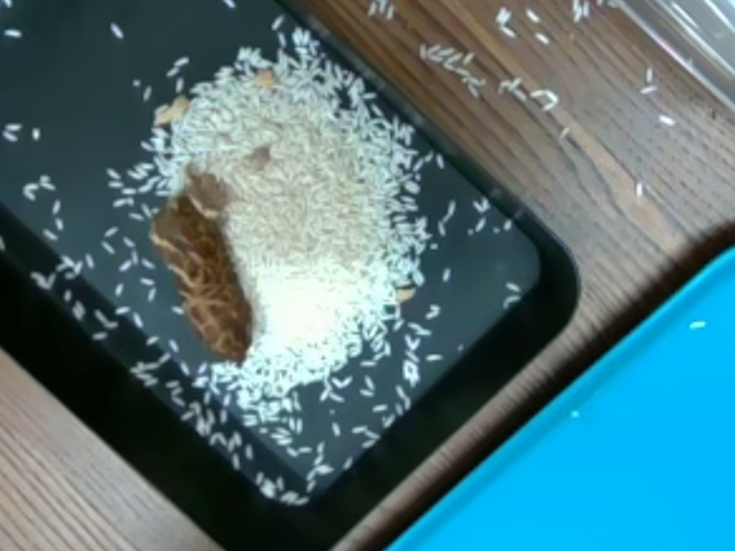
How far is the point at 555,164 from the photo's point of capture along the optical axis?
0.330m

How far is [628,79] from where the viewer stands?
0.321m

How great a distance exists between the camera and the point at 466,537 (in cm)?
36.7

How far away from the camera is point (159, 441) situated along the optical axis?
36.4 centimetres

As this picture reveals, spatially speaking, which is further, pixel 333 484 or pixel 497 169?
pixel 333 484

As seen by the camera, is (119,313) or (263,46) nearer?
(263,46)

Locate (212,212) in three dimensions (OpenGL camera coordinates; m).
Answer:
(-0.064, 0.026, -0.336)

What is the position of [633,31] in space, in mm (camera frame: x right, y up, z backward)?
(104, 95, -316)

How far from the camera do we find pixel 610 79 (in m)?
0.322

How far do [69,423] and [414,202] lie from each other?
7.47 inches

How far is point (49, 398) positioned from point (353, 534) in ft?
0.501

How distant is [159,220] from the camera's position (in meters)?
0.334

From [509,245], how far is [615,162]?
5.4 cm

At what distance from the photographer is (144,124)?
1.117ft

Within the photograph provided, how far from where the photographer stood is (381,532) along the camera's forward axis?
0.373 meters

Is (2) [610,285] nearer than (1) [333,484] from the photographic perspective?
Yes

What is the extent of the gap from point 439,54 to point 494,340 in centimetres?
12.0

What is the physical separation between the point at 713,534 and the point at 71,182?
31.4cm

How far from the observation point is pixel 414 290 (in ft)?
1.133

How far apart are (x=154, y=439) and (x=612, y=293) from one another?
0.681 ft

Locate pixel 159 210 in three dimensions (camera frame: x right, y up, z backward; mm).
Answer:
(-89, 28, -348)
